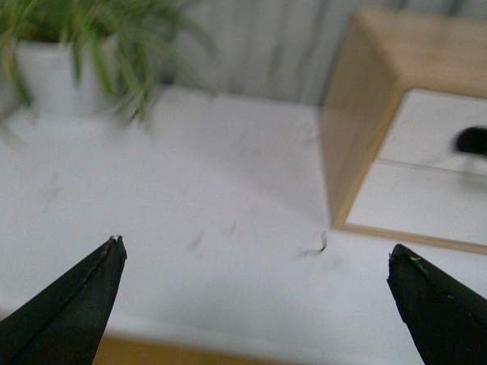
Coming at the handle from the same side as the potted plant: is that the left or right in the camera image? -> left
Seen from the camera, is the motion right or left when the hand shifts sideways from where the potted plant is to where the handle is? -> right
